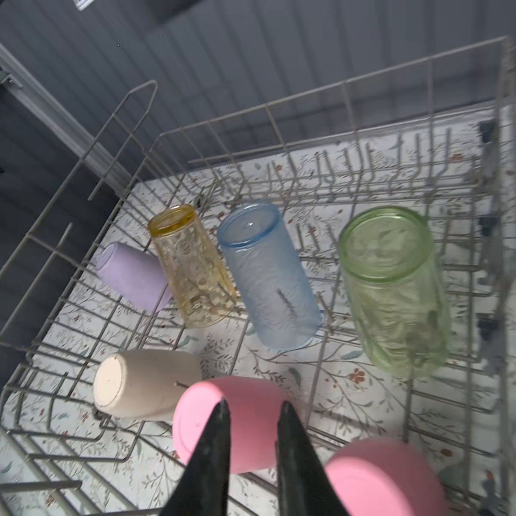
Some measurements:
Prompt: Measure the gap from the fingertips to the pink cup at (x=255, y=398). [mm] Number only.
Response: 186

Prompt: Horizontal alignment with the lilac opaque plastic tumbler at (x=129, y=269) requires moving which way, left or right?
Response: left

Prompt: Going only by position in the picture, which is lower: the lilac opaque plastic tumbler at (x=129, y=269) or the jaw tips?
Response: the jaw tips

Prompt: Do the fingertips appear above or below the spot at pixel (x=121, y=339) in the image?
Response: below

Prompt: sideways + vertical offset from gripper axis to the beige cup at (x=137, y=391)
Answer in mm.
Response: left by 126 / down by 170

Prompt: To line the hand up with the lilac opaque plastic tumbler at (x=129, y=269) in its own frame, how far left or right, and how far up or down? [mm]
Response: left by 191 / down by 124

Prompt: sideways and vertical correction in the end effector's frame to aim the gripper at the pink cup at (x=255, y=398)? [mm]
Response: left by 2 / down by 143

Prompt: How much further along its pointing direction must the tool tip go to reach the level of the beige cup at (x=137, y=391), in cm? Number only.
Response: 14.8

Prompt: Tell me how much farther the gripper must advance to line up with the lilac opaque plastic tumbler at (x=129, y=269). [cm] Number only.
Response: 31.0

